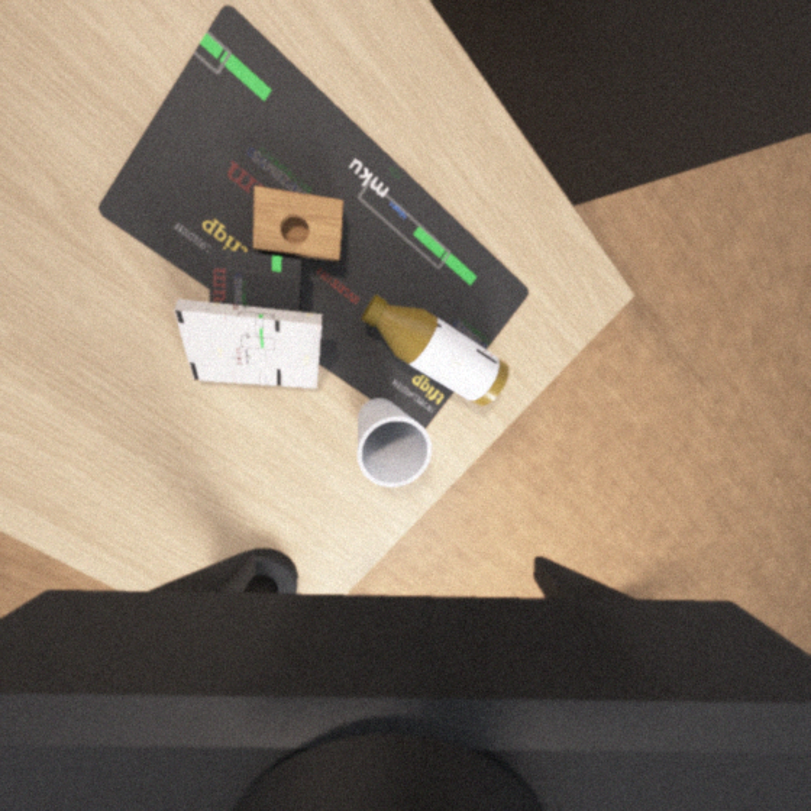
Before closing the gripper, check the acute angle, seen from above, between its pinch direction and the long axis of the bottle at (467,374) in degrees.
30 deg
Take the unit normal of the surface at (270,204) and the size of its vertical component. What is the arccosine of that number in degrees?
0 deg
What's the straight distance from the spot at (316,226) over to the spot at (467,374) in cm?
21 centimetres
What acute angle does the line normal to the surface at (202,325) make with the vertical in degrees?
37 deg
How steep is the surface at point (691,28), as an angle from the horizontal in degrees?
90 deg
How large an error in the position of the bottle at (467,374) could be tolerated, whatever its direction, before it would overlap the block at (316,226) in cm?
5 centimetres
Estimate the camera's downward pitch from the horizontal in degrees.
70 deg
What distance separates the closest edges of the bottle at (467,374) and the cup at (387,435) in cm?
5 centimetres
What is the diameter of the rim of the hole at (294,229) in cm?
3 centimetres
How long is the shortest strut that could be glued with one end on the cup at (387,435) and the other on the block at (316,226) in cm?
15 centimetres
